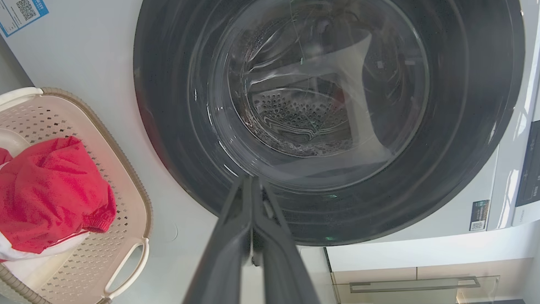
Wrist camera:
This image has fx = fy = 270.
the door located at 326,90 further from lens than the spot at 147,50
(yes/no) Yes
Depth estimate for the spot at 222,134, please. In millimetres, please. Around 415 mm
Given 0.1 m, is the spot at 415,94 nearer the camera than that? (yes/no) No
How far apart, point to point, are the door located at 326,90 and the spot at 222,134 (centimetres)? Around 16.8 cm
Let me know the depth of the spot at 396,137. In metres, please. Around 0.383 m
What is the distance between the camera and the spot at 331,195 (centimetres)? Around 43.4 cm
